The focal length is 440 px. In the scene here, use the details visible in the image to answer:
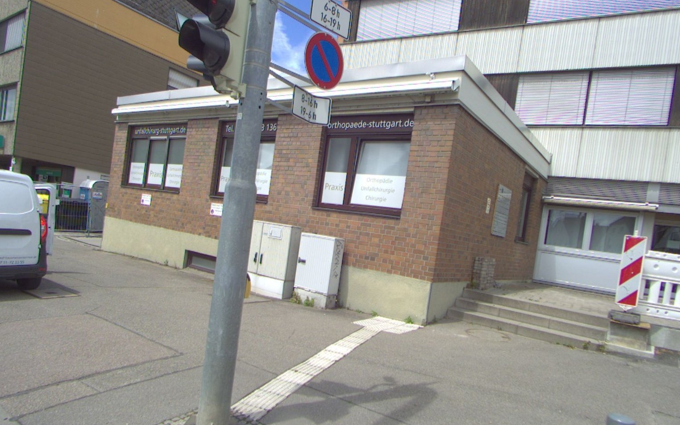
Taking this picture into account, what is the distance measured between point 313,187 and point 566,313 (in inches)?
198

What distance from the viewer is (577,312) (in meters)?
7.36

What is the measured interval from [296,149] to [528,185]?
20.8 feet

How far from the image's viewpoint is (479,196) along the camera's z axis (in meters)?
8.49

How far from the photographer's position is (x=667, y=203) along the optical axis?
1153 cm

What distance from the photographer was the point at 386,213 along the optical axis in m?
7.99

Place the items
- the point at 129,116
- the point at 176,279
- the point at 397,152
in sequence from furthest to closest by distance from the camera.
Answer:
the point at 129,116
the point at 176,279
the point at 397,152

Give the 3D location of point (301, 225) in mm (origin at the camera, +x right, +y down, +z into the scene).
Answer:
(-786, 249, 8922)

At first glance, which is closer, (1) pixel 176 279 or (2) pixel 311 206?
(2) pixel 311 206

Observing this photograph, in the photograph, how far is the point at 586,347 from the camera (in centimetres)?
655

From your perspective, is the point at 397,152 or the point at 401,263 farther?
the point at 397,152

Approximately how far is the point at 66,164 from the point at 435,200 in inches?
756

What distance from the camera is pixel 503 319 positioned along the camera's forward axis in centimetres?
752

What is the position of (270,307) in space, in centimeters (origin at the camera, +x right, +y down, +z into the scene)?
(-122, 159, 757)

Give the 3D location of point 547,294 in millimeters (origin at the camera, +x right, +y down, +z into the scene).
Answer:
(4730, 1801, 10070)

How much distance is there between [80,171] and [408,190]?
1889 cm

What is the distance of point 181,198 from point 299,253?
183 inches

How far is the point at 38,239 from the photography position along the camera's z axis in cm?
646

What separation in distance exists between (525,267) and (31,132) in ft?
66.3

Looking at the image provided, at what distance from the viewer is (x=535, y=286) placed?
1191cm

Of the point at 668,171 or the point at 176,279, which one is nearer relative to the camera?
the point at 176,279

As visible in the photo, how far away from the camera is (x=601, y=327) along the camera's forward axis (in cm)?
703

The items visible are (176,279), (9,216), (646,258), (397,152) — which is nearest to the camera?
(9,216)
